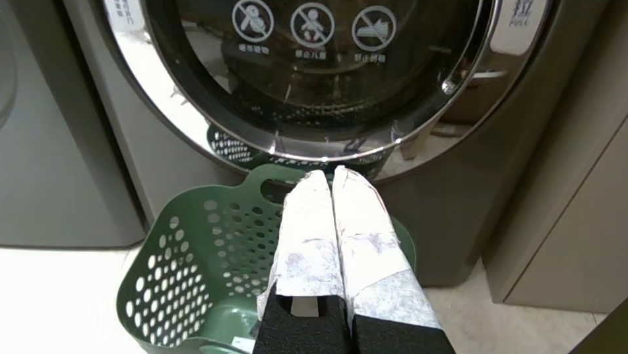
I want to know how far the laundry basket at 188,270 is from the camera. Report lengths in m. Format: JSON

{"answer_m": 0.715}

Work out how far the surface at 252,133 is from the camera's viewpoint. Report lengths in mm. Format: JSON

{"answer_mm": 623}

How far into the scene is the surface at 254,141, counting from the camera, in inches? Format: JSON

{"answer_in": 24.5}

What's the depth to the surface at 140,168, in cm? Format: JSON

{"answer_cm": 72.2}

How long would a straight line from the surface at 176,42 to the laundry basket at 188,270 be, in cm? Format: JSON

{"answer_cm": 37.4}

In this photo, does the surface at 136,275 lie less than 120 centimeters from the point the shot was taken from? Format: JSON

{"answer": true}

